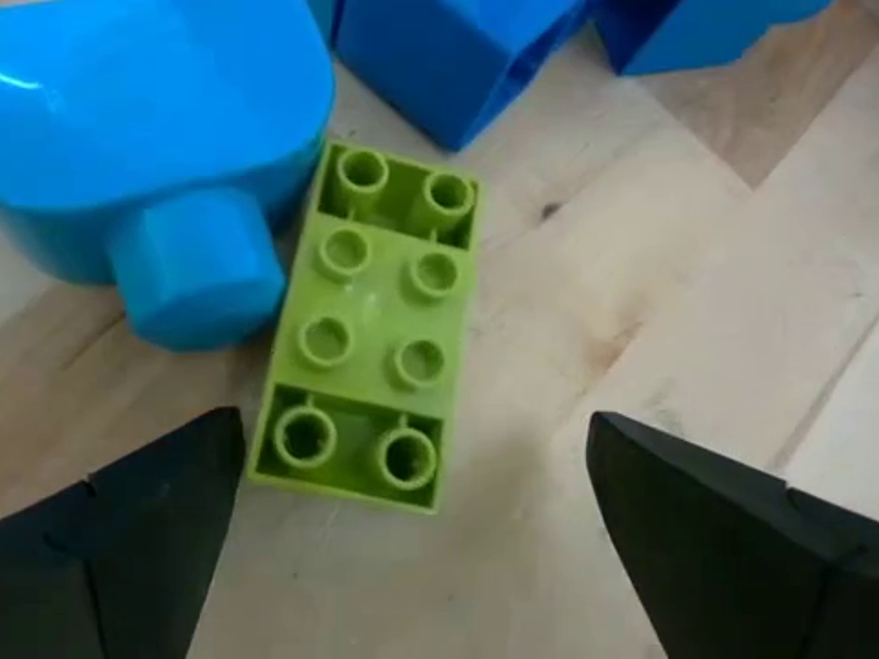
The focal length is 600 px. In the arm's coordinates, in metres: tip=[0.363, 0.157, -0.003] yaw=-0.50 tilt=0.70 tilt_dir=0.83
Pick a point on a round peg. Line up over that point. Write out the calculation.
Round peg: at (123, 156)
Spot straight below the gripper: (418, 434)
Error right in the image ≈ -0.052 m
Error up in the image ≈ 0.037 m
Image right, in the arm's axes = (cos(yaw), sin(yaw)) = (cos(-0.50), sin(-0.50)) = (0.878, -0.479)
Image up, in the arm's axes = (-sin(yaw), cos(yaw)) = (0.479, 0.878)
Move = error right * image right + error up * image up = -0.052 * (0.878, -0.479) + 0.037 * (0.479, 0.878) = (-0.028, 0.057) m
New position = tip + move = (0.363, 0.157) + (-0.028, 0.057) = (0.335, 0.214) m
Distance to move = sqrt((-0.028)^2 + 0.057^2) = 0.064 m
Lined up before the move (within 0.02 m)? 0.064 >= 0.02, so no
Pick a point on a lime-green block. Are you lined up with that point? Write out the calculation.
Lime-green block: at (370, 330)
Spot straight below the gripper: (418, 434)
Error right in the image ≈ -0.012 m
Error up in the image ≈ 0.015 m
Image right, in the arm's axes = (cos(yaw), sin(yaw)) = (cos(-0.50), sin(-0.50)) = (0.878, -0.479)
Image up, in the arm's axes = (-sin(yaw), cos(yaw)) = (0.479, 0.878)
Move = error right * image right + error up * image up = -0.012 * (0.878, -0.479) + 0.015 * (0.479, 0.878) = (-0.003, 0.019) m
New position = tip + move = (0.363, 0.157) + (-0.003, 0.019) = (0.360, 0.176) m
Distance to move = sqrt((-0.003)^2 + 0.019^2) = 0.019 m
Lined up (within 0.02 m)? 0.019 < 0.02, so yes
